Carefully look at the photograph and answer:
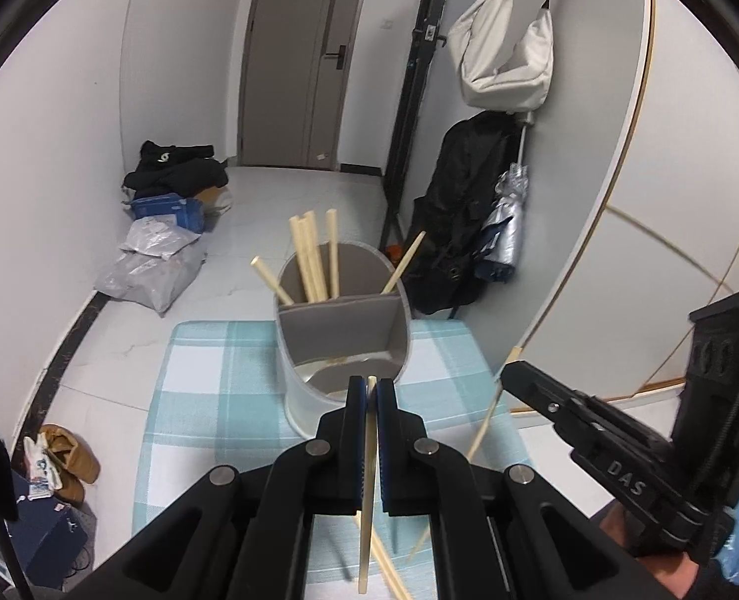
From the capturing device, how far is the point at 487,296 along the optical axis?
0.644m

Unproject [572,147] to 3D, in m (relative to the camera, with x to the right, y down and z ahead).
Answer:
(0.320, -0.245, 0.361)

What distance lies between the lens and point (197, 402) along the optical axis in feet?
0.969

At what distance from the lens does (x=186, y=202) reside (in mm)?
1069

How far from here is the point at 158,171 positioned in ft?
3.015

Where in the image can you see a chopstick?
(367, 496)

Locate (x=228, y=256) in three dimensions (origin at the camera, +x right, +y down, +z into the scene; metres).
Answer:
(-0.615, -0.193, 1.230)

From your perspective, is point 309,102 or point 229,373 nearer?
point 229,373

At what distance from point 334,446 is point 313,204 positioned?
1839 mm

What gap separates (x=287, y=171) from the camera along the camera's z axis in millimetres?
2228

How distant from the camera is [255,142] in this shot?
2.161 metres

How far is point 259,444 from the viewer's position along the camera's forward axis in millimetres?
277

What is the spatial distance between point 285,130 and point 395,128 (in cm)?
86.4

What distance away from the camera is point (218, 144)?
192.5 cm

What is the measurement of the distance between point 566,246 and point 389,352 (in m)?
0.334

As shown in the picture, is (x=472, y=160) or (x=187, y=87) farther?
(x=187, y=87)

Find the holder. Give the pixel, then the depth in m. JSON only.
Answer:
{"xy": [344, 317], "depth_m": 0.259}

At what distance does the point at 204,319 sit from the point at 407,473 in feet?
3.409
